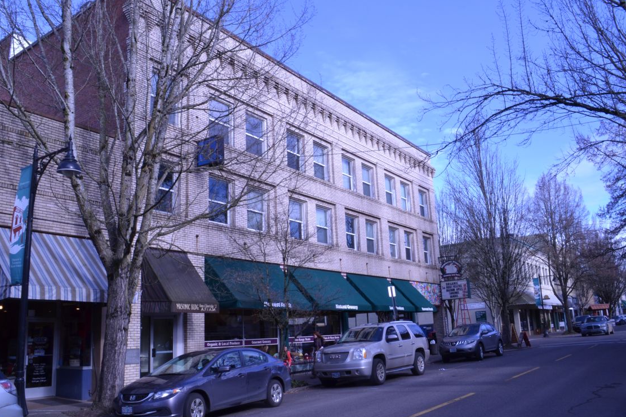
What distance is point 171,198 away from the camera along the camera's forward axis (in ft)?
53.3

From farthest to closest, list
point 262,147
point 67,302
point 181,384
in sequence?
point 262,147 > point 67,302 > point 181,384

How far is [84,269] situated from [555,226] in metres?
40.4

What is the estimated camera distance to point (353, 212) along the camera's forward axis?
27.1 metres

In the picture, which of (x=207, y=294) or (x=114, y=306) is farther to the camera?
(x=207, y=294)

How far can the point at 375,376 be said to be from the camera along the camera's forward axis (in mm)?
15707

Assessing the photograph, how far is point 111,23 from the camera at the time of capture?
51.8 ft

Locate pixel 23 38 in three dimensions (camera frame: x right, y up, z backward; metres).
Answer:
(-6.52, 3.84, -12.51)

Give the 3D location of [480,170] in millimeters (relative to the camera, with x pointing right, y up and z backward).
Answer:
(9450, 2148, -31186)

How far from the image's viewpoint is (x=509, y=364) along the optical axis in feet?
63.2

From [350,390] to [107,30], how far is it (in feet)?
39.8

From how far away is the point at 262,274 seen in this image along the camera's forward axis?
725 inches

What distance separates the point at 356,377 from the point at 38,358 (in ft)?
27.8

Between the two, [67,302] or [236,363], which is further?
[67,302]

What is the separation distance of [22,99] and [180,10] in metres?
6.77

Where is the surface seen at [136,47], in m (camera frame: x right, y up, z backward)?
(-4.12, 3.74, -12.90)

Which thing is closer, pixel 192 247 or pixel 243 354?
pixel 243 354

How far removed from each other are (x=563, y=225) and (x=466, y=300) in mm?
11664

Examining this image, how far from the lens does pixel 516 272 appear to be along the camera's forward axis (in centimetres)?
3246

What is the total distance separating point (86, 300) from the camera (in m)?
13.1

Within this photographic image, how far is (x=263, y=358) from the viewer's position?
43.4 feet

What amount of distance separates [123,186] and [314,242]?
1185cm

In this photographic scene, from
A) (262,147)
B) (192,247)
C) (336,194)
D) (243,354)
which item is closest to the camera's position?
(243,354)
